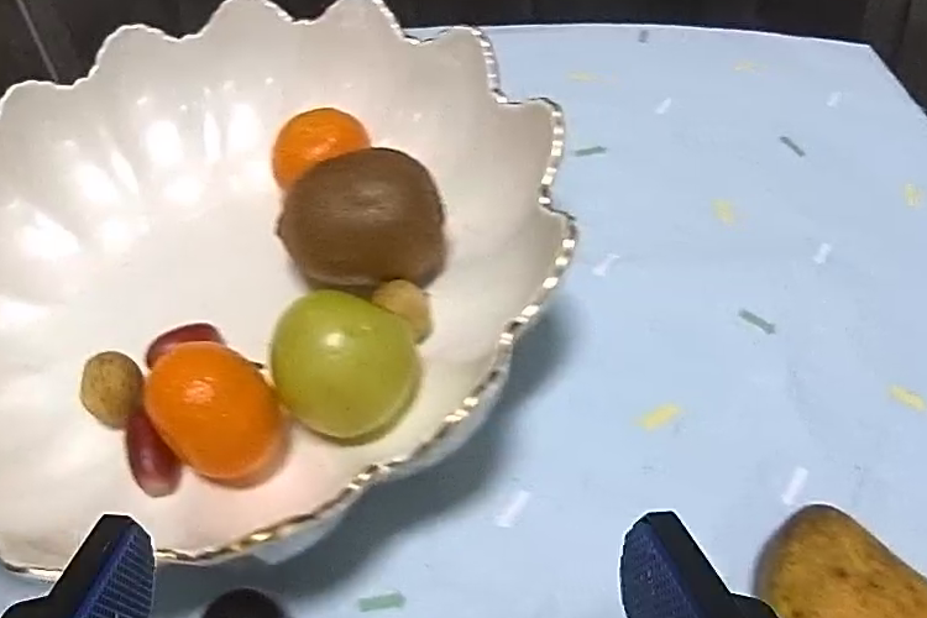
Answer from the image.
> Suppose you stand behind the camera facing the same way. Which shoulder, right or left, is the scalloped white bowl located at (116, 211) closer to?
Left
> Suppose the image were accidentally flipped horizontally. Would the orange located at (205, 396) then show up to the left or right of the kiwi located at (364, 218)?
Right
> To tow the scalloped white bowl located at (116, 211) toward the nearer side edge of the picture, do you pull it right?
No
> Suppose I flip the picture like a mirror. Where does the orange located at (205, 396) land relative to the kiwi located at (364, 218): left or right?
Right
